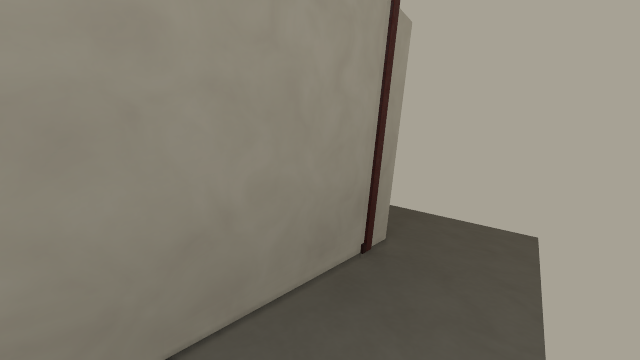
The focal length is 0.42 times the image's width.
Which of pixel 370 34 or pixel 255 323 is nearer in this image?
pixel 255 323

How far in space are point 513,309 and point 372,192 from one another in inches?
50.51

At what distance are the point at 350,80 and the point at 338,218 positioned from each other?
103.0cm

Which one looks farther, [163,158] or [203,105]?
[203,105]

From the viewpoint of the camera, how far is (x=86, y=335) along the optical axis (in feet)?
3.136

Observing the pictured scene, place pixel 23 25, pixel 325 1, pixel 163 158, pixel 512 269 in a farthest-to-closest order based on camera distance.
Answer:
pixel 512 269 → pixel 325 1 → pixel 163 158 → pixel 23 25

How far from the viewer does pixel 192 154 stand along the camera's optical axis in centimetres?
115.3

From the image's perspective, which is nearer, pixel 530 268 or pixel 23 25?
pixel 23 25

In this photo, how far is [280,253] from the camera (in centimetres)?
168.3

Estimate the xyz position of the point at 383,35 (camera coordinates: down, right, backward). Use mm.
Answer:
(-1183, 520, -2266)

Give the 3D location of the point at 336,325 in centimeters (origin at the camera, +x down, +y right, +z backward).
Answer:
(80.1, 9.1, -152.4)

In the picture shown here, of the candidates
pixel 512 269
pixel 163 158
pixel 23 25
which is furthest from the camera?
pixel 512 269

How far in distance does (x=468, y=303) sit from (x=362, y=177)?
117.4 cm

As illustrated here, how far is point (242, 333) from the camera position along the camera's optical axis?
140.2 cm

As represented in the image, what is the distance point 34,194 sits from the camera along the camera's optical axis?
80.1 cm

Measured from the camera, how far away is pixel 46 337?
2.861 feet

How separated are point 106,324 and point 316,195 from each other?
4.029ft

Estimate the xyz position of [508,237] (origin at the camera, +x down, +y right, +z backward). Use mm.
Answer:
(715, 2343, -3441)

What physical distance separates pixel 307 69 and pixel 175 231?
43.83 inches

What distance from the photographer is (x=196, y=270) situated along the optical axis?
4.106ft

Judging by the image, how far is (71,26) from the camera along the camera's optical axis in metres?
0.808

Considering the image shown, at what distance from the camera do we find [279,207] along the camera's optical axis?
63.53 inches

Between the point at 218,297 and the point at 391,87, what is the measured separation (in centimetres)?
217.3
